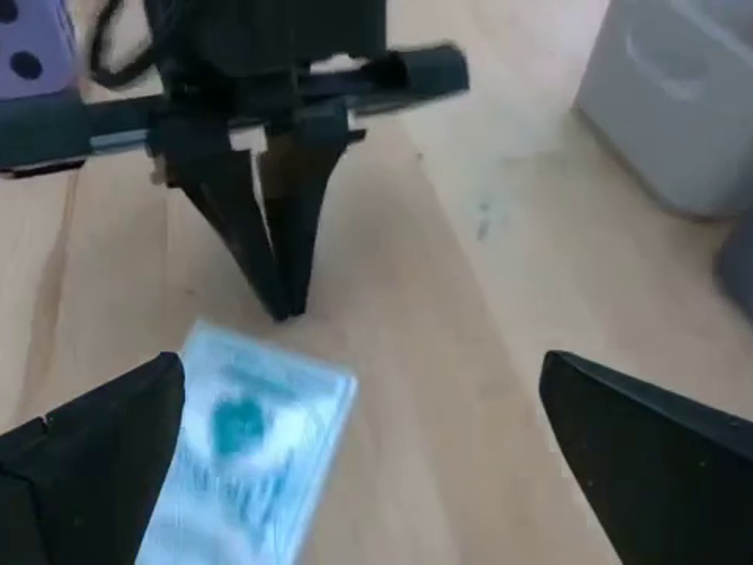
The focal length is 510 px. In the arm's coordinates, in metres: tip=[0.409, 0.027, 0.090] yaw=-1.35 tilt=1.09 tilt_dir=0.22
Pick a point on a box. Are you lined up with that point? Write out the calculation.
Box: at (248, 424)
Where the gripper would land, going straight down: (339, 510)
Gap right in the image ≈ -0.033 m
Gap up in the image ≈ 0.029 m
Image right, in the arm's axes = (cos(yaw), sin(yaw)) = (cos(-1.35), sin(-1.35)) = (0.219, -0.976)
Image up, in the arm's axes = (-sin(yaw), cos(yaw)) = (0.976, 0.219)
Move = gap right * image right + gap up * image up = -0.033 * (0.219, -0.976) + 0.029 * (0.976, 0.219) = (0.021, 0.039) m
New position = tip + move = (0.409, 0.027) + (0.021, 0.039) = (0.430, 0.066) m
Length of the move = sqrt(0.021^2 + 0.039^2) = 0.044 m
Lined up (within 0.02 m)? 0.044 >= 0.02, so no
